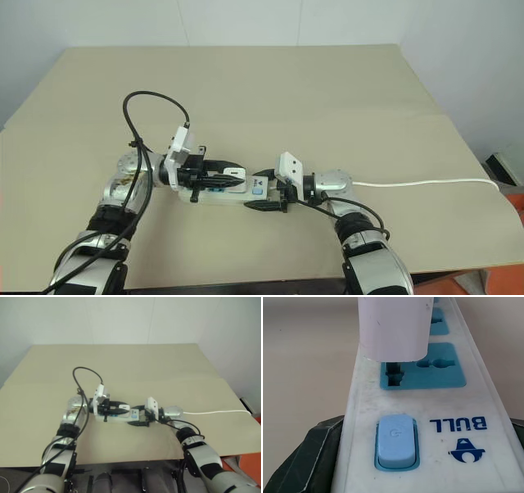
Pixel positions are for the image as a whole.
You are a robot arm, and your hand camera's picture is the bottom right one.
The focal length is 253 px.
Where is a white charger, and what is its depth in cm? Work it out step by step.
Position in the image: (394, 301)
Edges: (358, 304), (432, 304)
Apparent size = 432 - 358 = 74 px
True size ≈ 2.1 cm
Distance from the camera = focal length × true size / apparent size = 253 × 2.1 / 74 = 7.2 cm
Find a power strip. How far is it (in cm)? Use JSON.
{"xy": [426, 439], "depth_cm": 7.5}
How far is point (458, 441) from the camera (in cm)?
7.4
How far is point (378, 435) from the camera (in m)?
0.073
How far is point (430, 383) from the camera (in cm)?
9.4
